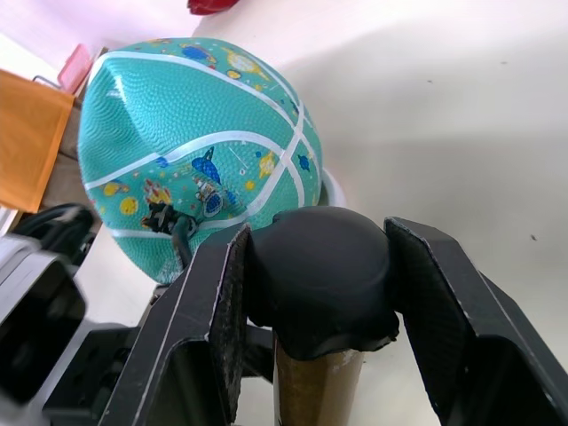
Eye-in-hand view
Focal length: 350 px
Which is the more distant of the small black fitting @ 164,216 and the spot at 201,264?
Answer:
small black fitting @ 164,216
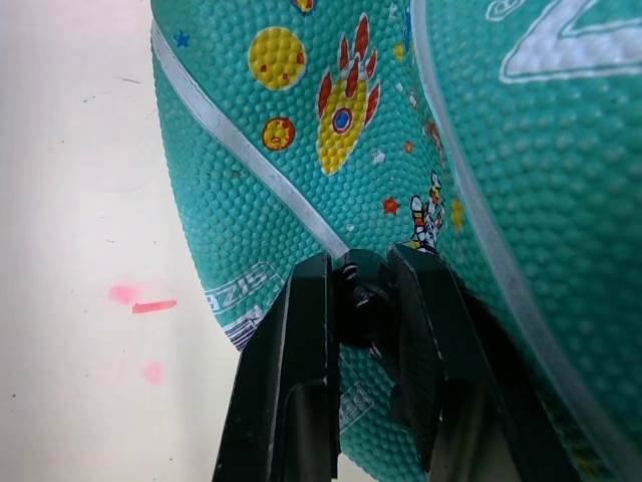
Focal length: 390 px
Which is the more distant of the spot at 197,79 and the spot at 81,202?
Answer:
spot at 81,202
